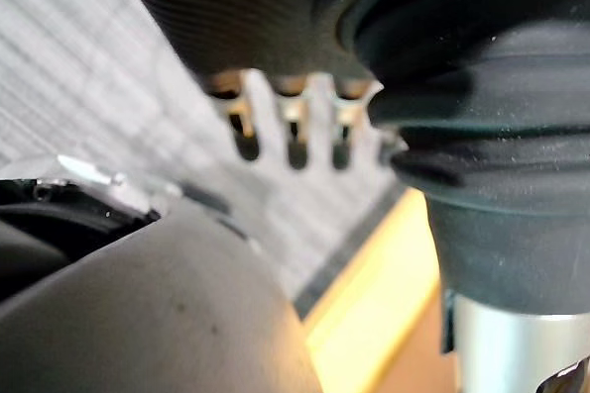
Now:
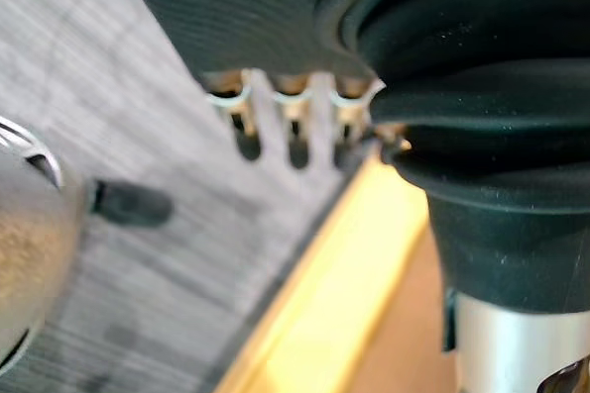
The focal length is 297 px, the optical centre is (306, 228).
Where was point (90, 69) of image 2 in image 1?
[168, 84]
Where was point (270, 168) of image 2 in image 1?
[313, 182]
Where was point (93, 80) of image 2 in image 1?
[169, 95]
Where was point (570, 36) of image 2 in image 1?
on the gripper
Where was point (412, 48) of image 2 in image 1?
on the gripper
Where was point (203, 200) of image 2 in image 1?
[251, 208]
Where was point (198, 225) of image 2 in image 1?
[244, 230]
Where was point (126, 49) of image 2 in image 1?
hidden
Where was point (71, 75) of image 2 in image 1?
[151, 89]
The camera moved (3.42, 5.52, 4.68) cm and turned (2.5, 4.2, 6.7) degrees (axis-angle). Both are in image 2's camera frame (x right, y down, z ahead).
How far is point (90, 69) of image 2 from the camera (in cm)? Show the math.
Same point in image 1: (168, 84)
Lens distortion: small
With the camera's turn undone = (168, 84) rotated by (-2.5, -4.2, -6.7) degrees = (128, 113)
Parallax in y = 113 − 69 = 44 px
Pixels from centre = 113 − 228 = -115 px
Depth = (focal length × move down − pixels from centre × move ahead) ÷ parallax = (297 × 5.52 − (-115) × 4.68) ÷ 44 = (1639.44 − (-538.2)) ÷ 44 = 2177.64 ÷ 44 = 49.5 cm
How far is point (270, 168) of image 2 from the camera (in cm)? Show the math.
Same point in image 1: (313, 182)
Lens distortion: small
With the camera's turn undone = (313, 182) rotated by (-2.5, -4.2, -6.7) degrees = (287, 196)
Parallax in y = 196 − 168 = 28 px
Pixels from centre = 196 − 228 = -32 px
Depth = (focal length × move down − pixels from centre × move ahead) ÷ parallax = (297 × 5.52 − (-32) × 4.68) ÷ 28 = (1639.44 − (-149.76)) ÷ 28 = 1789.2 ÷ 28 = 63.9 cm
